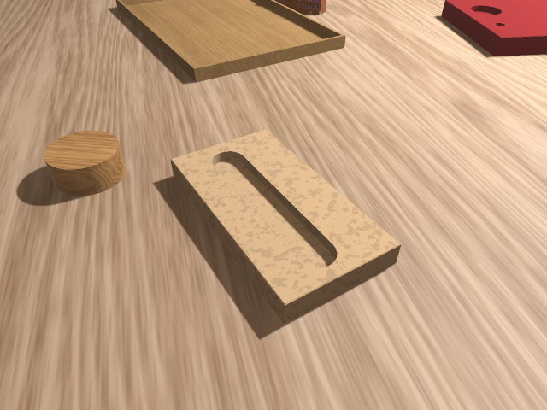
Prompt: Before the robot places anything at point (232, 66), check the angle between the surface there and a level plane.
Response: roughly 89°

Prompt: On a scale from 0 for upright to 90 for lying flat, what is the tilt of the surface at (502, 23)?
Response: roughly 89°

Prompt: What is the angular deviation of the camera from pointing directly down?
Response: roughly 49°

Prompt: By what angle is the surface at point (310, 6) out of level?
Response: roughly 90°

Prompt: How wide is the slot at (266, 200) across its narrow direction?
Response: roughly 2 cm

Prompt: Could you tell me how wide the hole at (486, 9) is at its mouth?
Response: roughly 4 cm

